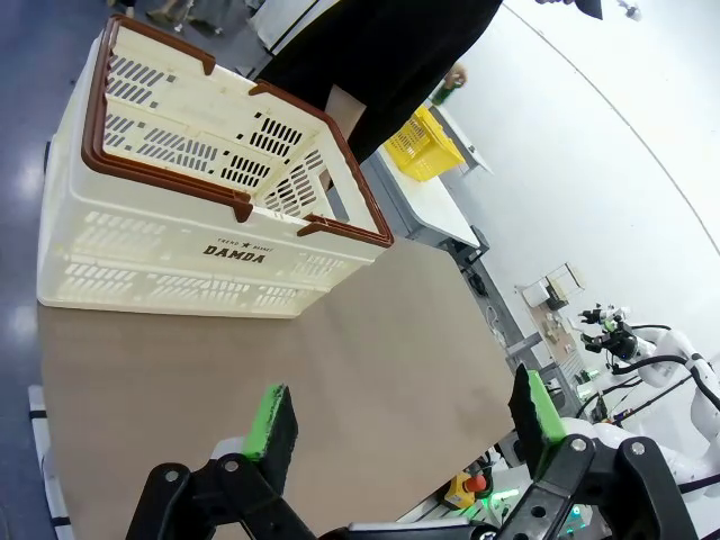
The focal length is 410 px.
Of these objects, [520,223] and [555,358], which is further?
[520,223]

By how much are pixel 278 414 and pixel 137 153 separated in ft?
1.76

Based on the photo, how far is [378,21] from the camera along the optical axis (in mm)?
689

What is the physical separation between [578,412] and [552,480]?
2.83 meters

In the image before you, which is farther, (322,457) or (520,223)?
(520,223)

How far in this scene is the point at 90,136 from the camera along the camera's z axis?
0.745 ft

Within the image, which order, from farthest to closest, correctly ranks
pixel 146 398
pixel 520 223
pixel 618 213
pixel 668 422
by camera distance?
pixel 520 223 > pixel 618 213 > pixel 668 422 > pixel 146 398

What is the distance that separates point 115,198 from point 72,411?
0.697ft

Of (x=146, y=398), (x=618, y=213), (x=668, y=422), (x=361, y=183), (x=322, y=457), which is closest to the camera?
(x=146, y=398)

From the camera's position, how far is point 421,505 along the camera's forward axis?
0.79 meters

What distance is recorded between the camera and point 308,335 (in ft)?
2.06

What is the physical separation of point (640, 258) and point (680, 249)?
0.47m

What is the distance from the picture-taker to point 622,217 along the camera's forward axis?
145.59 inches

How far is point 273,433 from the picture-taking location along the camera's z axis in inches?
4.55

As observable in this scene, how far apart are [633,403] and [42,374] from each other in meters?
3.75

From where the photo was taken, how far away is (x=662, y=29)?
3134 mm

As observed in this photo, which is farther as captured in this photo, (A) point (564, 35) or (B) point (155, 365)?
(A) point (564, 35)

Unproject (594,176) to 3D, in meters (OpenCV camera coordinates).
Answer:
(2.503, -1.248, 3.874)

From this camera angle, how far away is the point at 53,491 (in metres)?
0.25

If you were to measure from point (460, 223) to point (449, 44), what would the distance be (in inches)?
41.20

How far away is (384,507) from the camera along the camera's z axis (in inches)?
21.20

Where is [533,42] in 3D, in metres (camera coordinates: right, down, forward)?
(2.058, -3.046, 4.074)

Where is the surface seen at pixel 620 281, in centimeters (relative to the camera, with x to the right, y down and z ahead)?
(265.9, -8.3, 369.9)
